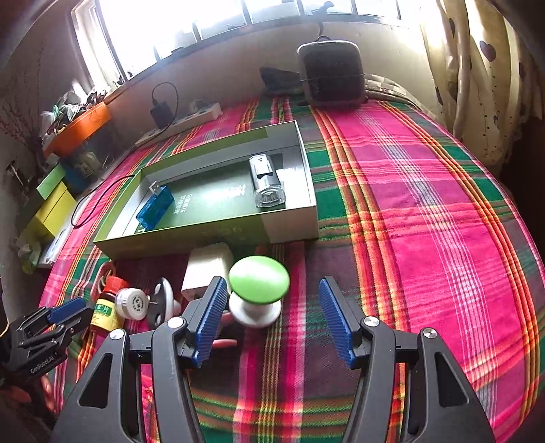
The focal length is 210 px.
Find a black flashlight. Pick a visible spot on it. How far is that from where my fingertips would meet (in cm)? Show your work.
Where the fingertips would meet: pixel (272, 286), depth: about 12.9 cm
Black flashlight: pixel (267, 182), depth: about 18.2 cm
Forward = object depth - fingertip depth = 18.2 - 12.9 = 5.3 cm
Right of the fingertips: about -0.4 cm
Down from the fingertips: about -7.8 cm
Straight-line distance = sqrt(forward^2 + right^2 + down^2) = sqrt(5.3^2 + (-0.4)^2 + (-7.8)^2) = 9.4 cm
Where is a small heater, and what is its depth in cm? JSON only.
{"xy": [330, 73], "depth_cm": 28.0}
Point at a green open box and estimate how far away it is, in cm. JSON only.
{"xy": [204, 238], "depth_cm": 16.2}
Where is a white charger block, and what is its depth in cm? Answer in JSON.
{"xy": [207, 269], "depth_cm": 13.8}
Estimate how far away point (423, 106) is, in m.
0.371
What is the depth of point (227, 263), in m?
0.144
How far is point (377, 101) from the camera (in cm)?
33.8
